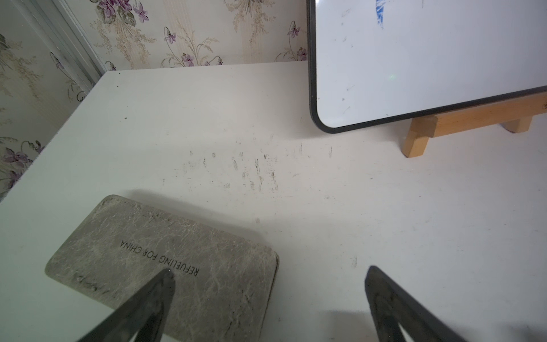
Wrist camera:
How long would a straight line from the spot at pixel column 199, row 157 to the spot at pixel column 183, row 31 be? In cm, please. 26.8 cm.
Determine whether the spot at pixel column 176, row 125 is located at a distance greater than 22 cm from the camera. Write 1 for yes and 0 for no. 1
Estimate the camera's range to the spot at pixel column 468, row 15. In cm, please. 16.6 cm.
Judging from the image, how far is the spot at pixel column 149, row 277 from the spot at pixel column 187, row 206? In cm, please. 7.6 cm.
What's the range from the camera to the spot at pixel column 199, row 157? In cm, please. 23.8 cm.
Going by depth from the camera, is the spot at pixel column 138, row 57 the nearer one relative to the spot at pixel column 149, row 277? Write 1 for yes and 0 for no. 0
Along the viewing direction, how far away is the spot at pixel column 187, row 206? In cm, please. 20.0 cm.
How far back from the lens is the spot at pixel column 183, row 31? In cm, please. 35.8 cm.
